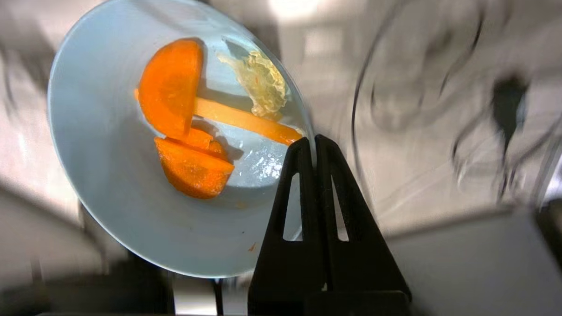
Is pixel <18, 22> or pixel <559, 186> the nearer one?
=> Pixel <18, 22>
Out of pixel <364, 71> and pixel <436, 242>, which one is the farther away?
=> Pixel <436, 242>
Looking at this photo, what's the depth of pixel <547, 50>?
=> ~50.3 centimetres
